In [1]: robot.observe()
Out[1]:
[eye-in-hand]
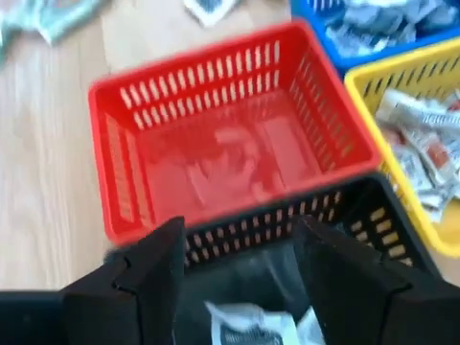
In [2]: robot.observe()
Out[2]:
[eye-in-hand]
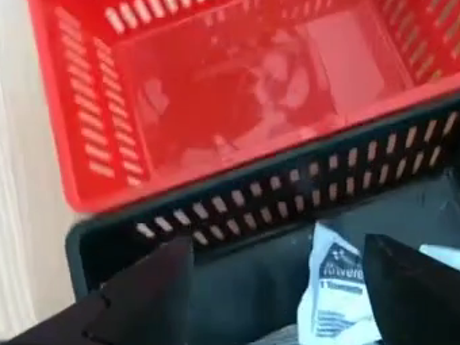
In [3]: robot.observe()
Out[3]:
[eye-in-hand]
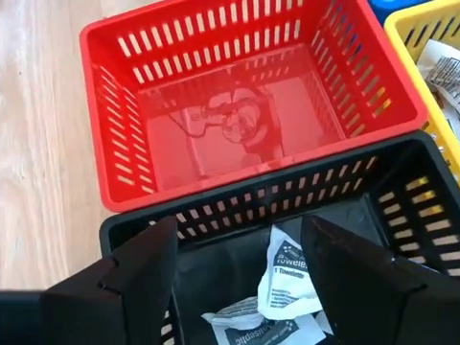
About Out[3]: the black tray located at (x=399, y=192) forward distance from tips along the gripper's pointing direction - 0.047m
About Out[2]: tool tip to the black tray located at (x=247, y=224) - 0.061m
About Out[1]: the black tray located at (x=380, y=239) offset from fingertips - Right by 0.084m, down by 0.036m and forward by 0.050m
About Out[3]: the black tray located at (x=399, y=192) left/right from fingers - Right by 0.086m
